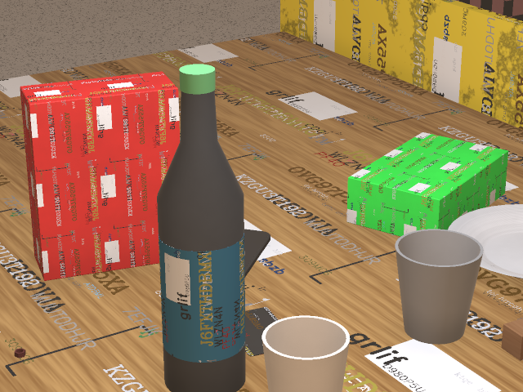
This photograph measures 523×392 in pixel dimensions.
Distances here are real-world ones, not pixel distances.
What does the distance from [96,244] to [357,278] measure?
28.7cm

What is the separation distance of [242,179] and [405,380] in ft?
1.707

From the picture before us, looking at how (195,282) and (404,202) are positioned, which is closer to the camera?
(195,282)

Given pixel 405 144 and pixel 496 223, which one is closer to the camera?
pixel 496 223

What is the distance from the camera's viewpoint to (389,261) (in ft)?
4.417

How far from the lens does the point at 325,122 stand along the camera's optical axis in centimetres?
177.2

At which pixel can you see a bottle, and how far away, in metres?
(201,251), 1.028 metres

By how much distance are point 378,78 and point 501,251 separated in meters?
0.663

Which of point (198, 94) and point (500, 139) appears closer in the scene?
point (198, 94)

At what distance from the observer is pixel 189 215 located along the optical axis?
101.5 centimetres

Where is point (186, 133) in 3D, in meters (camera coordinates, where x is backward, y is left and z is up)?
(-1.013, 0.063, 0.053)

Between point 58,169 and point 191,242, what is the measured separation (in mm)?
290

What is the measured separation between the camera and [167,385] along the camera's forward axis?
3.628ft

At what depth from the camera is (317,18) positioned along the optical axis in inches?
84.01

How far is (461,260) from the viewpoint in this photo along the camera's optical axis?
3.942ft

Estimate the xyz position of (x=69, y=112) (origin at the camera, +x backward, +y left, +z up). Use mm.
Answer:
(-1242, 199, 87)

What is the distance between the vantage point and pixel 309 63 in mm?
2050

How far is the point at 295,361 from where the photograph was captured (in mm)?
956
